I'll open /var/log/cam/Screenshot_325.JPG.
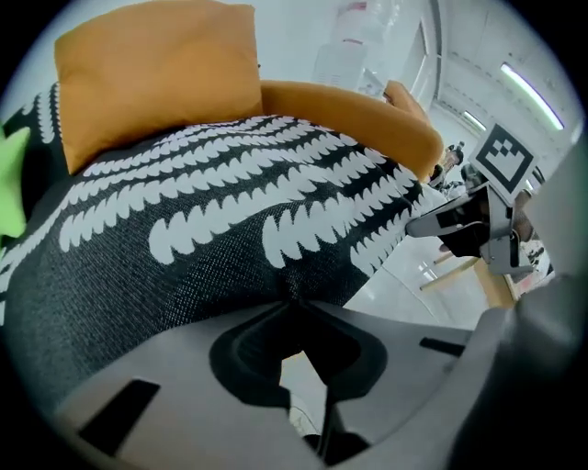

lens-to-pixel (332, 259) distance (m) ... 0.132
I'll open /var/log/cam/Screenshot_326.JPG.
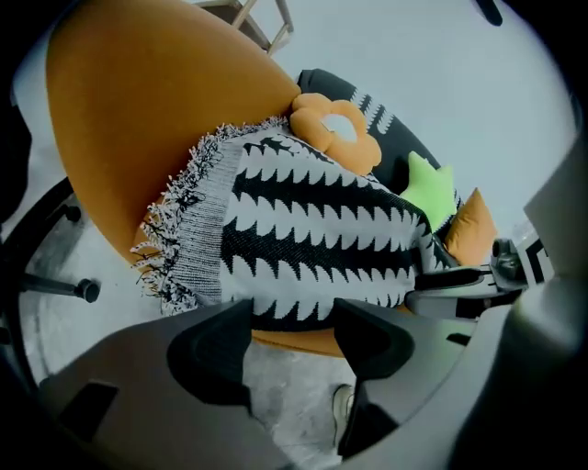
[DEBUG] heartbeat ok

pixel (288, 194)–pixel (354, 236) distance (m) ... 0.070
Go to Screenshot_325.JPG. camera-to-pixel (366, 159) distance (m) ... 0.214
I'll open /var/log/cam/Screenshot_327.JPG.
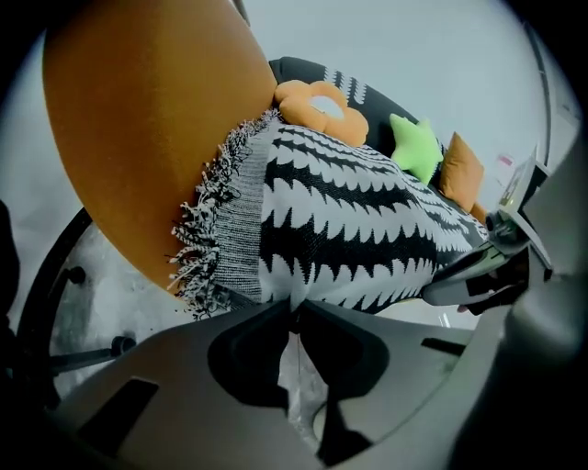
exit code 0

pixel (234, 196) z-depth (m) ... 0.111
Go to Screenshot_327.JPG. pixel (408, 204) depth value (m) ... 0.139
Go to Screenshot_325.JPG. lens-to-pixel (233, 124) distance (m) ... 0.283
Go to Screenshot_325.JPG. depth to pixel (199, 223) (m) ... 0.111
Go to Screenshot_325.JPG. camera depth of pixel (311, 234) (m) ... 0.134
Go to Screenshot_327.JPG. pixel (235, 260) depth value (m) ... 0.099
